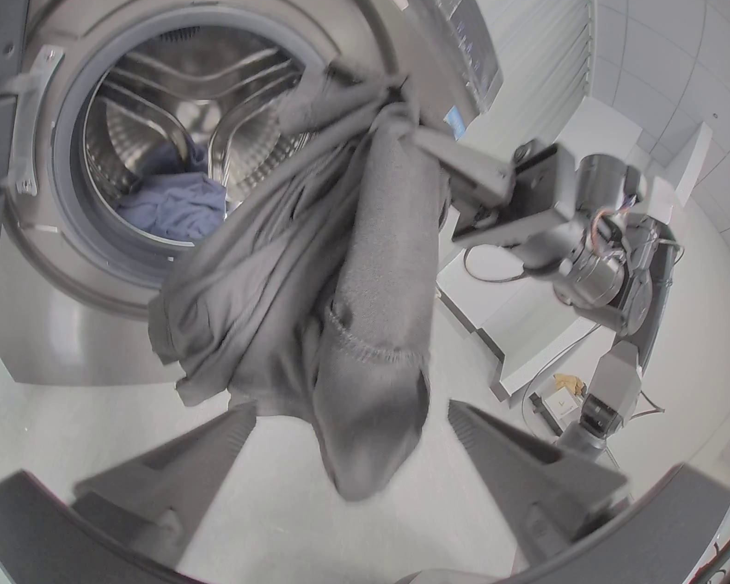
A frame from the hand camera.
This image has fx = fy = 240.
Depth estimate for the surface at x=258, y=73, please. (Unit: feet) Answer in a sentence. I'd say 1ft.
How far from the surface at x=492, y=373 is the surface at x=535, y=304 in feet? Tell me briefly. Straight line: 3ft.
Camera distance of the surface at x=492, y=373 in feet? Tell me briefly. Looks like 6ft.
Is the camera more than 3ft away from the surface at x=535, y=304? Yep.
